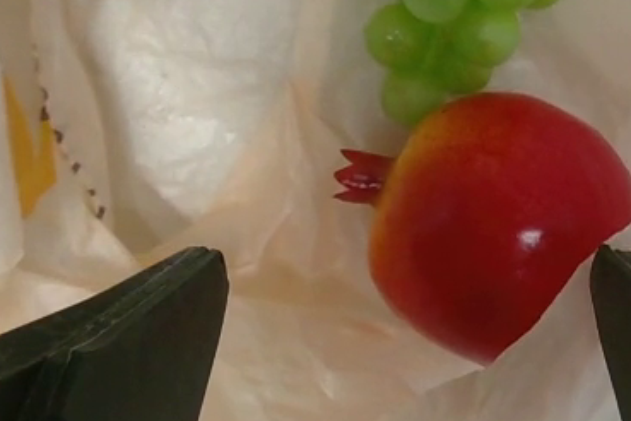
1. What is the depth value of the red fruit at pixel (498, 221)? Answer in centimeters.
The camera is 15.9 centimeters from the red fruit at pixel (498, 221).
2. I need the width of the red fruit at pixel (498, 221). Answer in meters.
Just about 0.068 meters.
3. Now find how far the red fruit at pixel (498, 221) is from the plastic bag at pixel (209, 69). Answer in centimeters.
About 10.1 centimeters apart.
